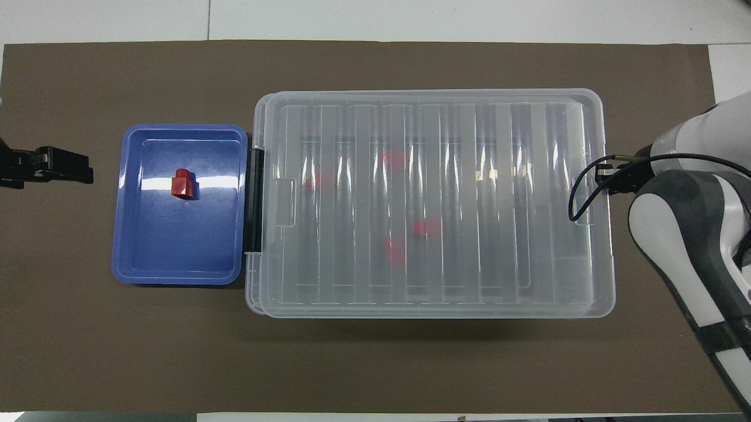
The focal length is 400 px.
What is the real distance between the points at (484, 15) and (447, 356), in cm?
75.5
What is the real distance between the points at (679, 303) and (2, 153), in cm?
69.3
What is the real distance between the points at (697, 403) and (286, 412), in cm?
83.1
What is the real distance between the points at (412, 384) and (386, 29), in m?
0.770
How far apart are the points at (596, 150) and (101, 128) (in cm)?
99.9
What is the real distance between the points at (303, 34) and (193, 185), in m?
0.412
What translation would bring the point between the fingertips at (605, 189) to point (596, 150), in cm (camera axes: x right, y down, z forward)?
-2.5, -6.5, -1.9
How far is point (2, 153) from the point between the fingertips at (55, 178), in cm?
12.8
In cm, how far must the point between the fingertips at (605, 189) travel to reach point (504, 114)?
21.9
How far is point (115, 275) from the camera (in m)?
0.814
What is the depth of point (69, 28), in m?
0.918
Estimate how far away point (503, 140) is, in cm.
69.3
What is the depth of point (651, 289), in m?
0.842
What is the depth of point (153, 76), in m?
0.888
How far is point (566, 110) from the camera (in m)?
0.706
